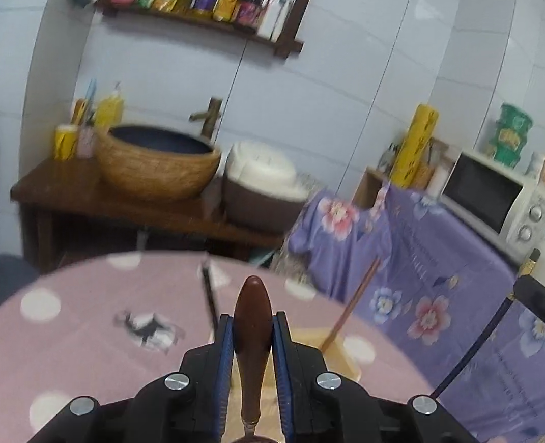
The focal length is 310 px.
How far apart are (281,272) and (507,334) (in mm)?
674

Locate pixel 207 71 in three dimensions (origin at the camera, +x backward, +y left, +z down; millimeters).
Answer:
(-1033, 229, -554)

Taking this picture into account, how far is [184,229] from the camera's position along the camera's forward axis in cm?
78.8

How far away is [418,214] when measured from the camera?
104.4cm

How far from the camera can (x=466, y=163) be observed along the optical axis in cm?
97.0

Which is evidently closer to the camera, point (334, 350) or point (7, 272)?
point (334, 350)

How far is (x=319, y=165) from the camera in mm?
1323

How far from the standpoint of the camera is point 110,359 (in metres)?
0.342

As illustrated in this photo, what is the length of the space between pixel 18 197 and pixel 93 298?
0.464m

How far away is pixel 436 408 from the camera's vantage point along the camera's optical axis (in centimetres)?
6.3

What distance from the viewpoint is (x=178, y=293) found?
51.5cm

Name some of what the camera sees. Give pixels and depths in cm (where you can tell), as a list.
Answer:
- brown chopstick (352, 305): 31.9 cm
- basin (160, 160): 72.6 cm
- spoon (252, 359): 11.2 cm
- black chopstick (209, 295)
- microwave (501, 201): 80.6 cm
- purple floral cloth (430, 288): 88.2 cm

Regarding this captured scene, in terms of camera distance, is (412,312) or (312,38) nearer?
(412,312)

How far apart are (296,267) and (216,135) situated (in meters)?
0.598

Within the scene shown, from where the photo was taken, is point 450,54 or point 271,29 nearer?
point 271,29

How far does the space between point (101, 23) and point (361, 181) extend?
128.4cm

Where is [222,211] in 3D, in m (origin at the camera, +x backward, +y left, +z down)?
(-0.886, 0.143, -0.029)

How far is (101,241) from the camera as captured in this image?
94.8cm
